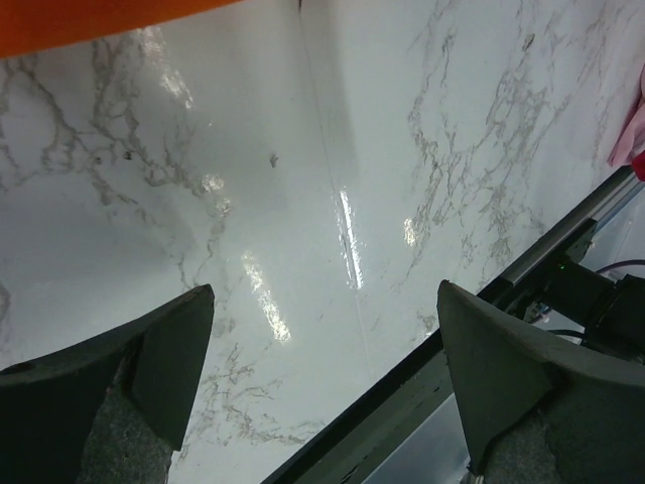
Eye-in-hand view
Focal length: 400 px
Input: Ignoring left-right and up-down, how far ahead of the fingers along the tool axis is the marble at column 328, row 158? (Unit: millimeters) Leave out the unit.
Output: 69
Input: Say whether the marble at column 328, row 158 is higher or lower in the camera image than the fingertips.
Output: higher
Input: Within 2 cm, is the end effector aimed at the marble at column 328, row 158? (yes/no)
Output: yes
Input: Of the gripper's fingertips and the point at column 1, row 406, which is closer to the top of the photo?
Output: the gripper's fingertips
